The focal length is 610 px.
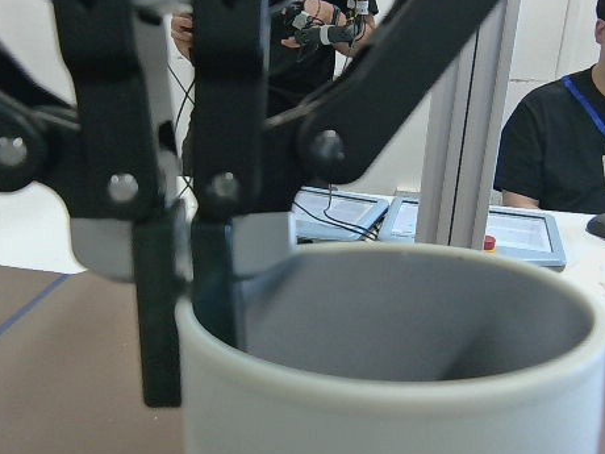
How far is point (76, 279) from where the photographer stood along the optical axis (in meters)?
0.66

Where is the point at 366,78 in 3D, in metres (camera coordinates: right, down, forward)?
(0.010, -0.024, 0.096)

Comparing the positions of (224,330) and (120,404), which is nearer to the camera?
(224,330)

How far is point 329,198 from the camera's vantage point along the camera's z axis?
3.835 ft

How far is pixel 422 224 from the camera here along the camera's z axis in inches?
21.61

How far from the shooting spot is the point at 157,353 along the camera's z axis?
0.11 metres

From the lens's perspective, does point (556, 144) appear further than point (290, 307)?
Yes

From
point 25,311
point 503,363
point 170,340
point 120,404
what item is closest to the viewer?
point 170,340

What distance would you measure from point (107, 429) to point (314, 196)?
2.522 ft

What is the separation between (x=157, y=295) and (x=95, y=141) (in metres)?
0.03

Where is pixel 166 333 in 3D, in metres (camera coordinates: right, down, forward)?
(-0.024, 0.019, 0.109)

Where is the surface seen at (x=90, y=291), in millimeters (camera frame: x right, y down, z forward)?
(-220, 66, 635)

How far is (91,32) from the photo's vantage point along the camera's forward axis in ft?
0.30

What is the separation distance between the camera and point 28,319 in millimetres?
585

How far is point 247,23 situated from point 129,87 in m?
0.02

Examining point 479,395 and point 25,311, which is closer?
point 479,395

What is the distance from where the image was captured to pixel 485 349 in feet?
0.50

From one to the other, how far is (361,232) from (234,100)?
92.0 cm

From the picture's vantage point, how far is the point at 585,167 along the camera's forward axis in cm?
142.2

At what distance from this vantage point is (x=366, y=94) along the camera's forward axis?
0.10 meters

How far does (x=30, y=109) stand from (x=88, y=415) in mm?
413

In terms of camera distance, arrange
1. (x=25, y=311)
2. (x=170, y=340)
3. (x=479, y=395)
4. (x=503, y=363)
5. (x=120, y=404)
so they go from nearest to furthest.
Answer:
(x=479, y=395), (x=170, y=340), (x=503, y=363), (x=120, y=404), (x=25, y=311)

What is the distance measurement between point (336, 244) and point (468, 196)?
0.40 meters
